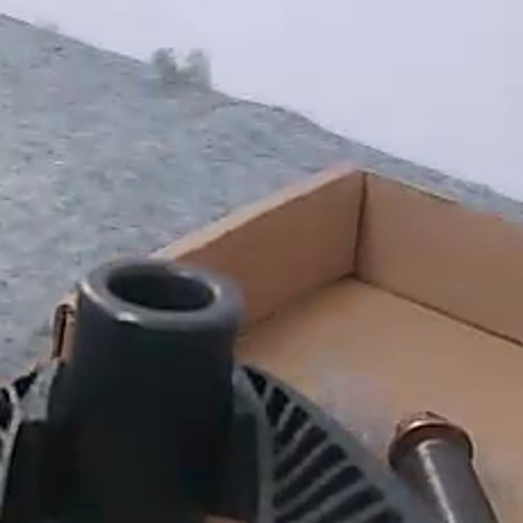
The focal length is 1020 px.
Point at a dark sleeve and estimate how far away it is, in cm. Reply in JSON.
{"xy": [142, 342], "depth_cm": 10.7}
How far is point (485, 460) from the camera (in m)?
0.27
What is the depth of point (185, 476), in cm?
11.3
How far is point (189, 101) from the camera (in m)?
0.50
